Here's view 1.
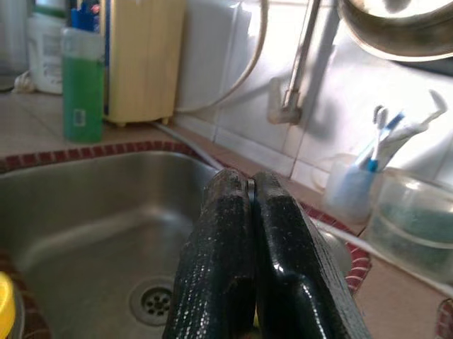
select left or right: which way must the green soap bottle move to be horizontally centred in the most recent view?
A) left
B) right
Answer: B) right
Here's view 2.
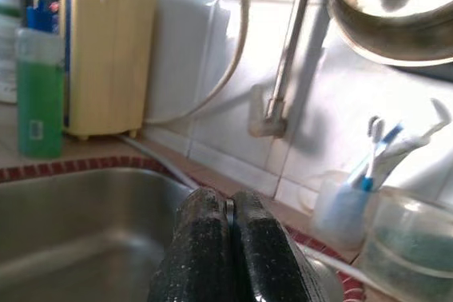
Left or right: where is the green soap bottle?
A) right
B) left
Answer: B) left
